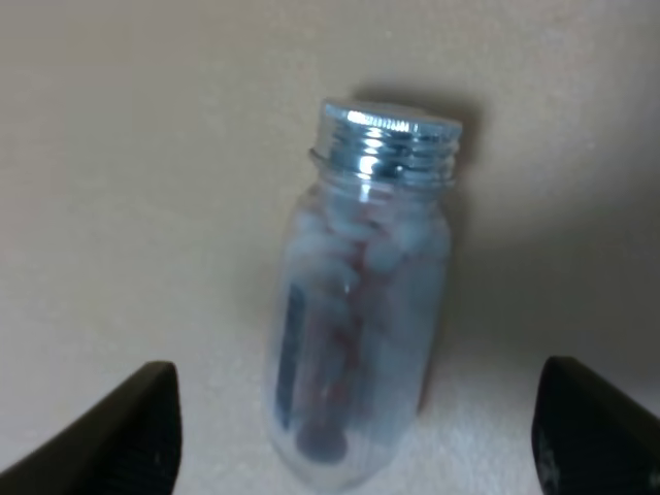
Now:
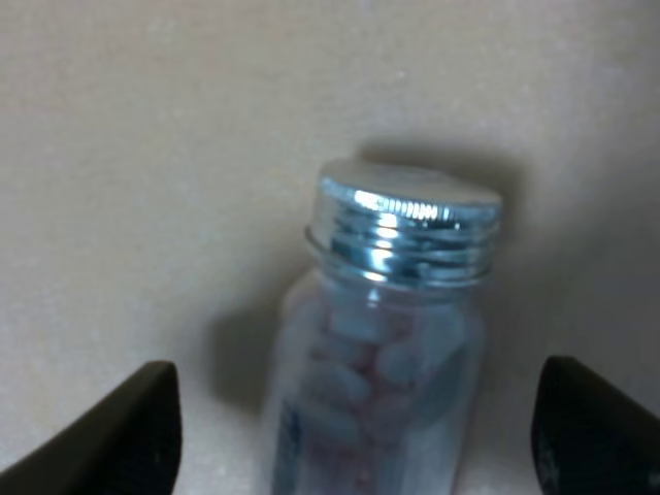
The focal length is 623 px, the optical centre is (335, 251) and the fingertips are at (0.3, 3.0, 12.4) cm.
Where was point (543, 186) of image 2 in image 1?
[500, 123]
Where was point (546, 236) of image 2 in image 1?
[502, 162]
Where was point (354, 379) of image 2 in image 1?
[347, 264]
